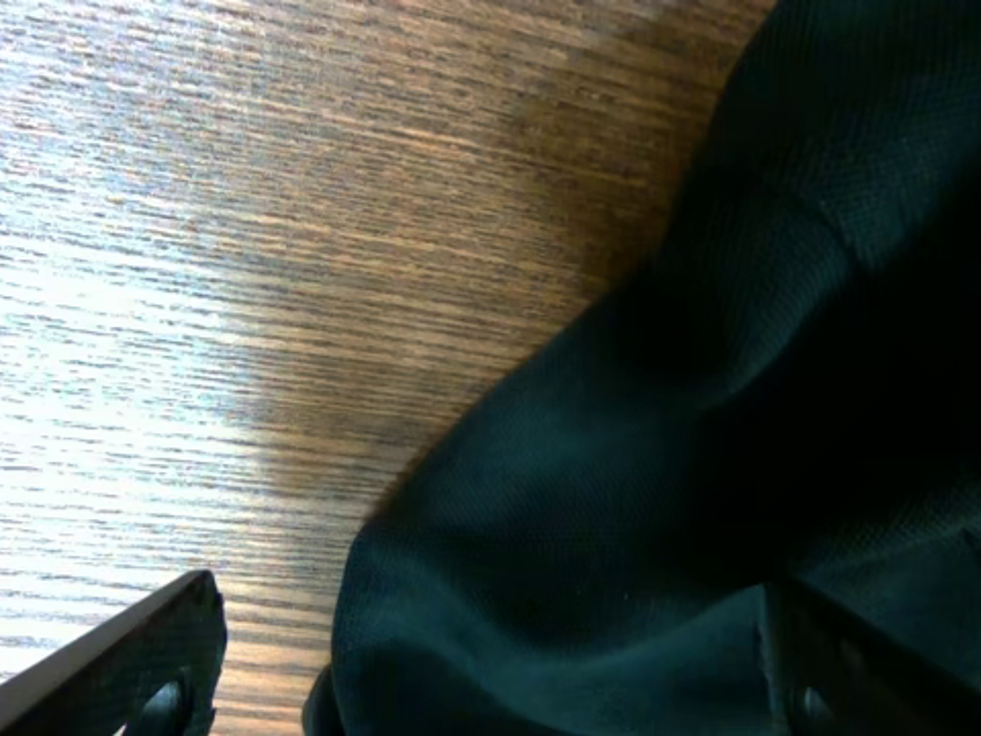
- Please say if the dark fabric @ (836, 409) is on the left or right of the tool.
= right
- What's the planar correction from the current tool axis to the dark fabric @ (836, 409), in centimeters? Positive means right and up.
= 5.2, 2.3
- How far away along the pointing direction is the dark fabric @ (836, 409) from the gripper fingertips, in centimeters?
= 1.7
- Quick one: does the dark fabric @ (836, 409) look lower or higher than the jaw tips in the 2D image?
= higher
